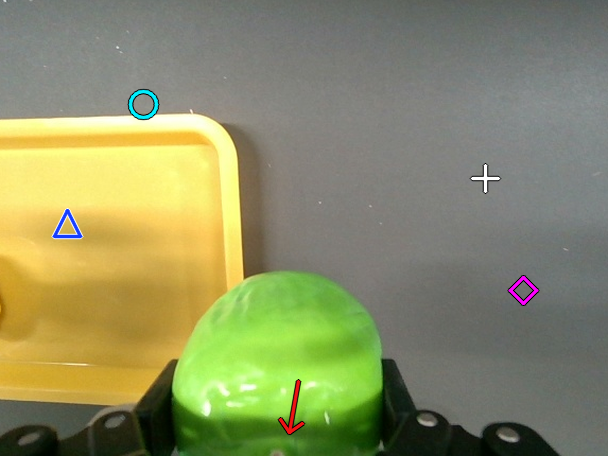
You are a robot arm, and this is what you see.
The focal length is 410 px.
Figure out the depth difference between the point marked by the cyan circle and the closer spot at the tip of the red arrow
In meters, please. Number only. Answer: 0.234
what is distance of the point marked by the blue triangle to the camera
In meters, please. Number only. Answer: 0.379
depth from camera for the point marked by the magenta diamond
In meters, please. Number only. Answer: 0.355
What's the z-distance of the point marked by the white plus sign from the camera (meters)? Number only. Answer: 0.340
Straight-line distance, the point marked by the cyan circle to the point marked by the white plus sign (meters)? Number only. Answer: 0.296
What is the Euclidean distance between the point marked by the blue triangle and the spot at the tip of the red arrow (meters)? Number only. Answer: 0.343
